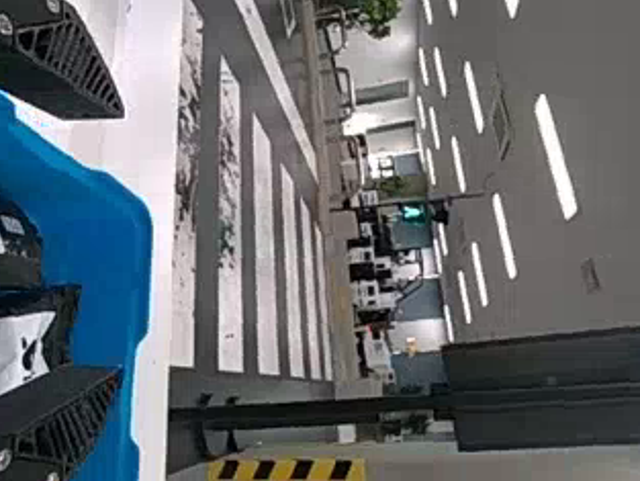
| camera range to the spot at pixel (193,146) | 2.53 m |
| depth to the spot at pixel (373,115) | 8.91 m |
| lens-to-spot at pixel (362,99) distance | 8.78 m |
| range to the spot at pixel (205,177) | 2.66 m |
